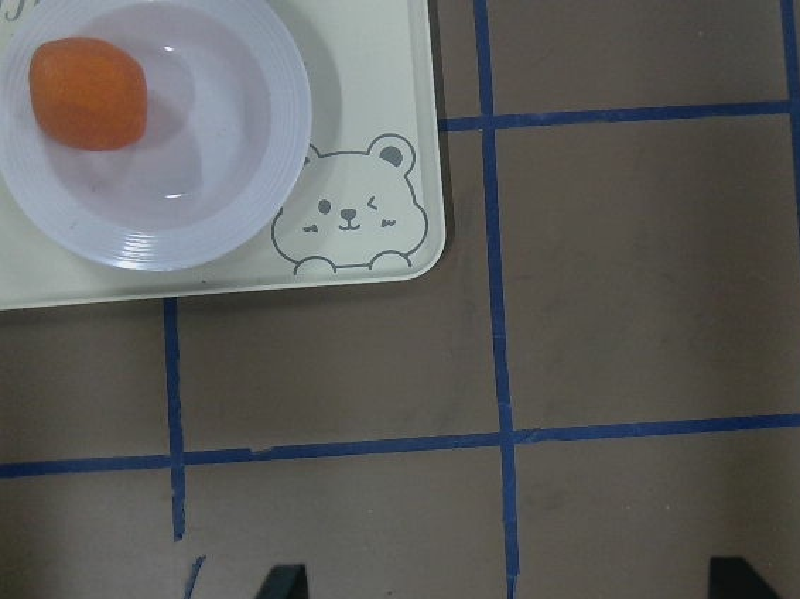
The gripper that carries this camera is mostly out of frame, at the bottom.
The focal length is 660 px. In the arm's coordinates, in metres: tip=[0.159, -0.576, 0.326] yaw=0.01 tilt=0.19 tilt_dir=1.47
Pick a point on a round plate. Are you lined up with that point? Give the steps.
Round plate: at (164, 204)
Spot straight below the gripper: (464, 450)
Offset right in the picture ≈ -0.218 m
Offset up in the picture ≈ 0.185 m
Picture right, in the arm's axes = (cos(yaw), sin(yaw)) = (cos(0.01), sin(0.01)) = (1.000, 0.010)
Picture up, in the arm's axes = (-sin(yaw), cos(yaw)) = (-0.010, 1.000)
Move = offset right × picture right + offset up × picture up = -0.218 × (1.000, 0.010) + 0.185 × (-0.010, 1.000) = (-0.220, 0.183) m
New position = tip + move = (0.159, -0.576) + (-0.220, 0.183) = (-0.061, -0.393) m
Length of the move = √((-0.220)² + 0.183²) = 0.286 m
Lined up (within 0.02 m)? 0.286 ≥ 0.02, so no
